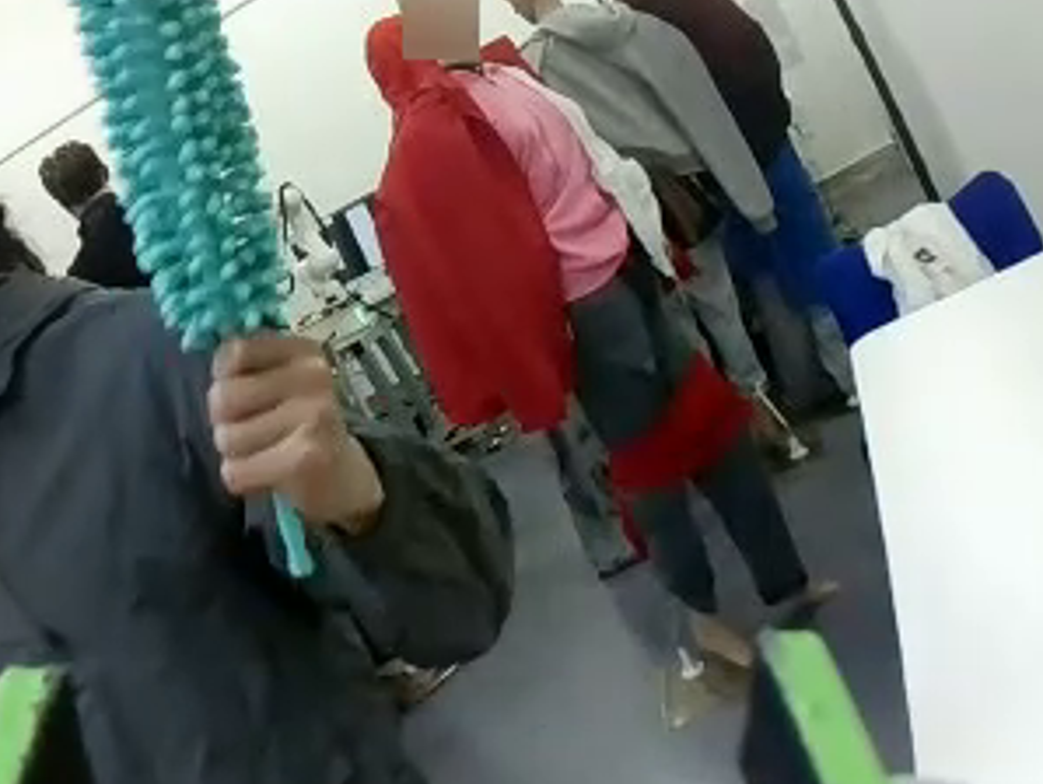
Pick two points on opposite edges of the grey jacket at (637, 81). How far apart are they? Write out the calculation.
Physical size ≈ 73.0 cm
Endpoints: (560, 8), (771, 208)
Size in the image = sqrt((771 - 560)^2 + (208 - 8)^2) = 291 px
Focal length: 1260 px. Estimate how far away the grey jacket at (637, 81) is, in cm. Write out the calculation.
Distance = focal length * physical size / size in the image = 1260 * 73.0 / 291 = 316.1 cm
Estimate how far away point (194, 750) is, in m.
0.77
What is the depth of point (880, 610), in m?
2.41
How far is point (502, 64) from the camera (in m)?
2.52
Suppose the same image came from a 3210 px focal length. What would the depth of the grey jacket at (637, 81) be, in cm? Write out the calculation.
Distance = focal length * physical size / size in the image = 3210 * 73.0 / 291 = 805.3 cm
